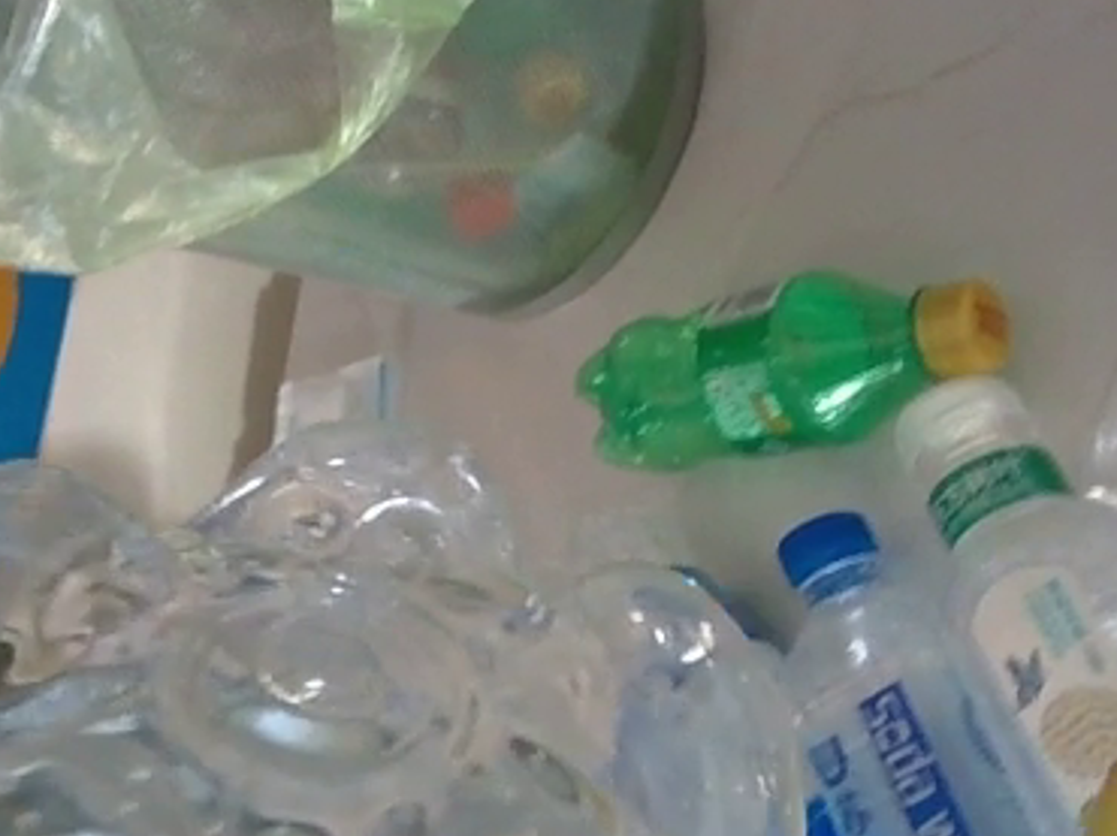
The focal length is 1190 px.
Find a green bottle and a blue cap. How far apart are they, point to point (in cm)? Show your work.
Green bottle: at (807, 360), depth ≈ 38.9 cm
Blue cap: at (828, 556), depth ≈ 38.6 cm
Offset in the image plane ≈ 6.4 cm
Depth offset = 38.9 - 38.6 = 0.3 cm
Distance = sqrt(offset in the image plane^2 + depth offset^2) = sqrt(6.4^2 + 0.3^2) = 6.4 cm
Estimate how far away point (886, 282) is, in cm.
43.5
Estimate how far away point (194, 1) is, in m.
0.374
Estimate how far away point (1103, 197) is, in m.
0.378
